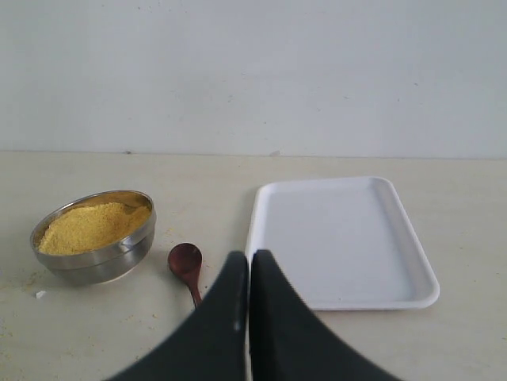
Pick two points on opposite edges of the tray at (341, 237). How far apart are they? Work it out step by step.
Real size ≈ 19.6 cm
Edge pixels: (247, 245), (419, 242)
Size in the image = √((419 − 247)² + (245 − 242)²) = 172 px
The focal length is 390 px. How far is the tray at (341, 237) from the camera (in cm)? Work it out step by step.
Depth = focal length × real size / size in the image = 390 × 19.6 / 172 = 44.4 cm
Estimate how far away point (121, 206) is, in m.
0.520
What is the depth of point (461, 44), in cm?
55.1
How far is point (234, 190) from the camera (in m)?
0.626
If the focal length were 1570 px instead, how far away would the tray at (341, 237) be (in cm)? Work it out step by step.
Depth = focal length × real size / size in the image = 1570 × 19.6 / 172 = 178.9 cm
